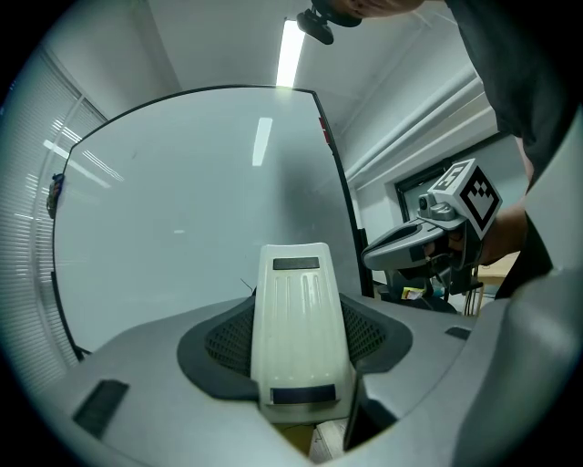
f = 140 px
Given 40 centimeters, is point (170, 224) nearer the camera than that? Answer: yes
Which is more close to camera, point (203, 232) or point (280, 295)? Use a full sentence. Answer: Weighing point (203, 232) against point (280, 295) for camera distance, the nearer is point (280, 295).
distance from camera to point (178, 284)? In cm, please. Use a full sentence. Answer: Point (178, 284) lies at roughly 22.1 centimeters from the camera.
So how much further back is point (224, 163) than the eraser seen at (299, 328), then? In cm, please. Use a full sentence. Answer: The difference in camera distance, point (224, 163) minus the eraser seen at (299, 328), is 21.8 centimeters.
